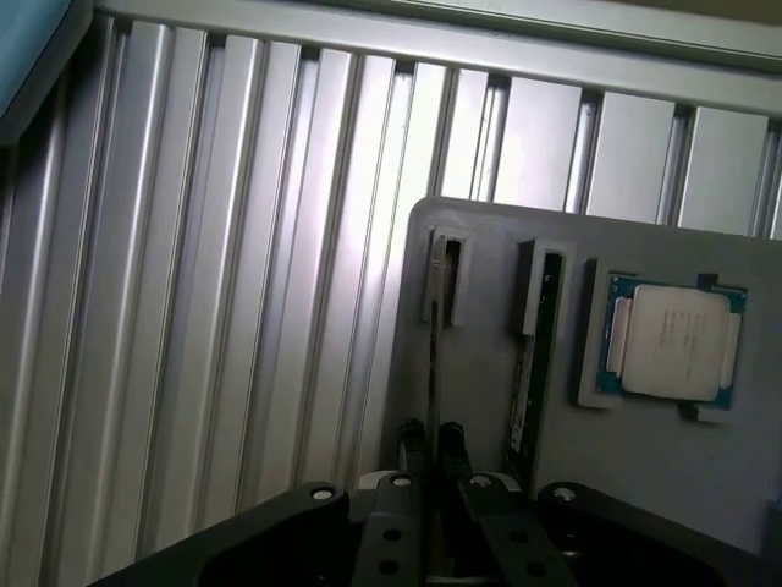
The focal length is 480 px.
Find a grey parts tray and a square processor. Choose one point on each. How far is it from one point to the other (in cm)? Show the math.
Grey parts tray: at (710, 477), depth ≈ 19.4 cm
Square processor: at (668, 335), depth ≈ 17.9 cm
Offset in the image plane ≈ 6.4 cm
Depth offset = 19.4 - 17.9 = 1.5 cm
Distance = √(offset in the image plane² + depth offset²) = √(6.4² + 1.5²) = 6.6 cm
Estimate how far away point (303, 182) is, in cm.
20.3
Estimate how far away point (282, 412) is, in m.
0.203
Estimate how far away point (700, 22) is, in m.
0.198
